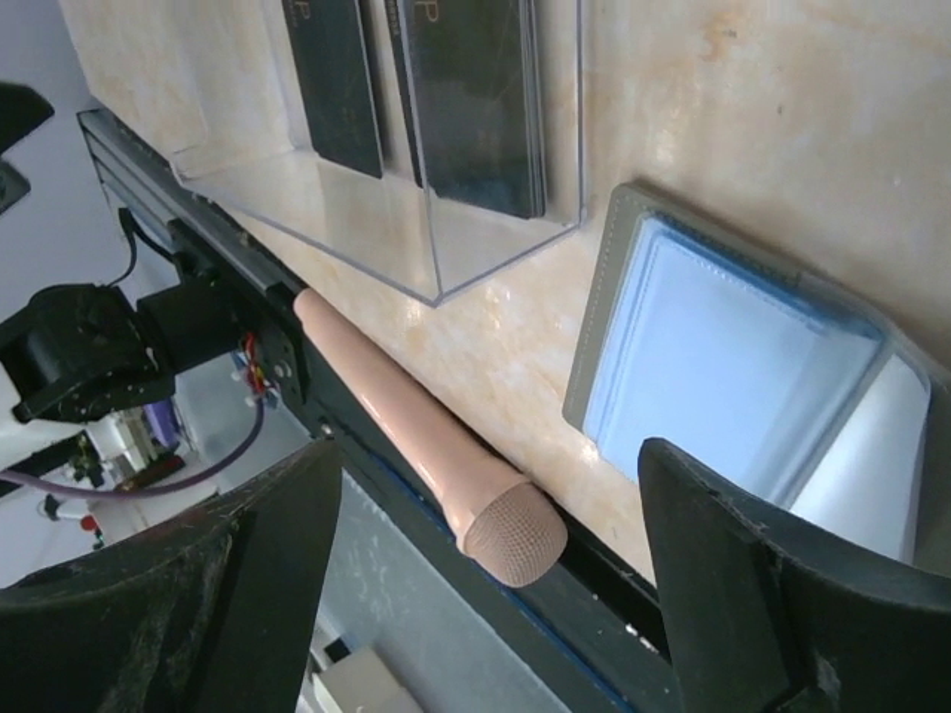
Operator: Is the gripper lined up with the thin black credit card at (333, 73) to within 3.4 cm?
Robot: No
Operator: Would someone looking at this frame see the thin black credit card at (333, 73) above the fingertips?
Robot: Yes
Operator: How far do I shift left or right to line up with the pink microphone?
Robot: 0.3 cm right
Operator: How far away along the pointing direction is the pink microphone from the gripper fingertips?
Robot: About 5.2 cm
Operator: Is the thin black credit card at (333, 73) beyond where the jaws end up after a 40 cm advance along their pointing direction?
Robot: No
